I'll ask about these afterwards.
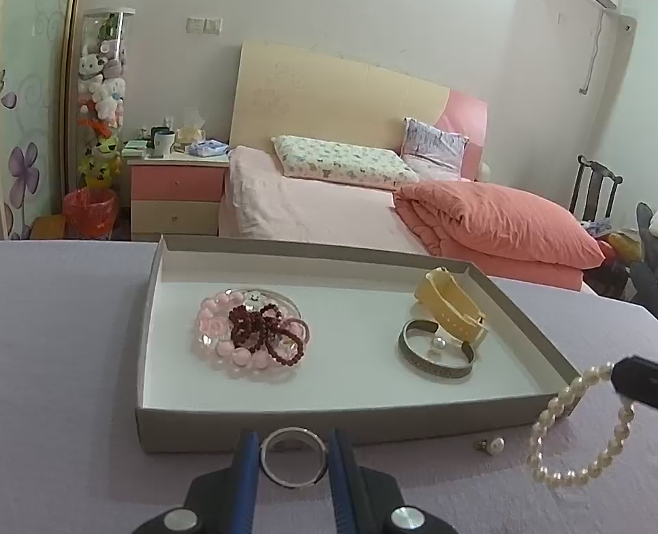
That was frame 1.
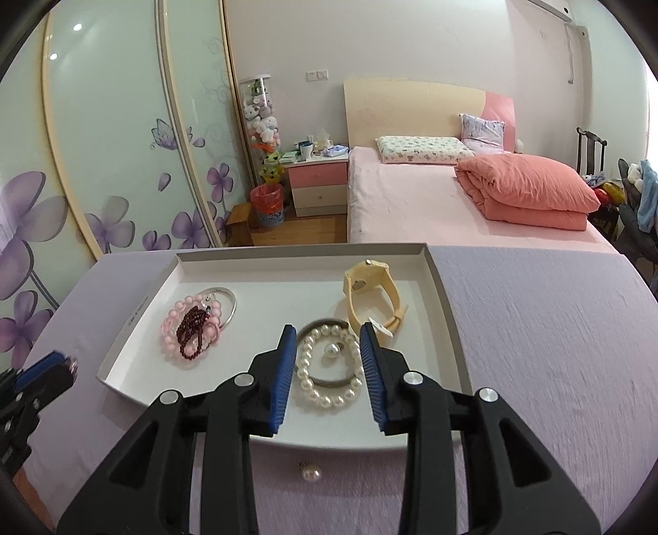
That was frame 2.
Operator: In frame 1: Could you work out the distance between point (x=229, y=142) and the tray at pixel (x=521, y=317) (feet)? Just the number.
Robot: 6.6
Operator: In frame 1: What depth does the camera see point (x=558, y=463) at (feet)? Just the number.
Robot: 0.8
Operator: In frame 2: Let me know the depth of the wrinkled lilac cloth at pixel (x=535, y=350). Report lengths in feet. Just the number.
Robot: 0.6
